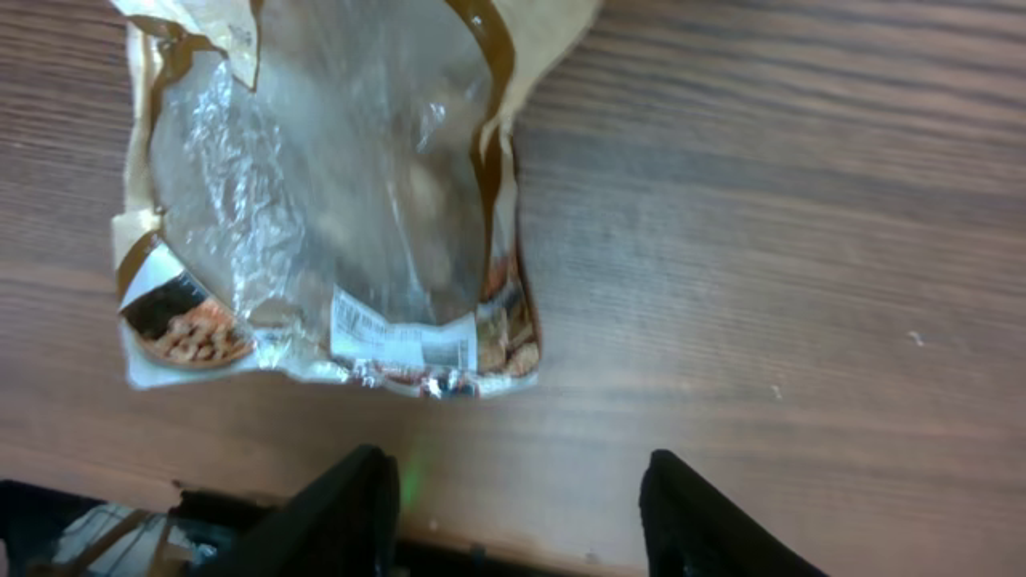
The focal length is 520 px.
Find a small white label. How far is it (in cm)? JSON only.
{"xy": [414, 345], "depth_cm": 15.9}
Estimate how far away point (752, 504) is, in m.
0.244
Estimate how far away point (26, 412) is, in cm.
33.0
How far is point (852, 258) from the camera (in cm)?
15.2
